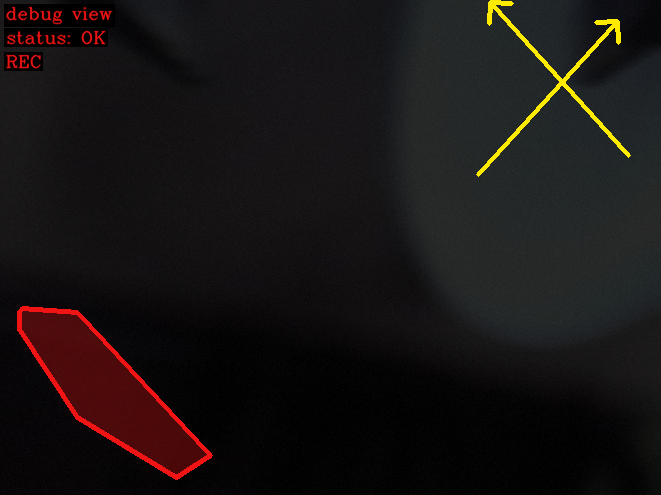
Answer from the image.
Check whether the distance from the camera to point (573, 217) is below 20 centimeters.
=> no
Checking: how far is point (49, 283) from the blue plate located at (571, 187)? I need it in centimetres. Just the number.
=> 20.9
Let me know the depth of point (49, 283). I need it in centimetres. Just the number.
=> 33.6
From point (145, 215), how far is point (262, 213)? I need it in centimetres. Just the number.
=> 4.7
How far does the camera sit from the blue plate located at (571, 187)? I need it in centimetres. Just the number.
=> 34.0
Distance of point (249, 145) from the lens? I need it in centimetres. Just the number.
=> 34.7
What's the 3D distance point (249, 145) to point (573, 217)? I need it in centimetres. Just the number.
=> 13.6
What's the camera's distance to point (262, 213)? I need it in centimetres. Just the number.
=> 35.7
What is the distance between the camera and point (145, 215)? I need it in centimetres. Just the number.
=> 34.1
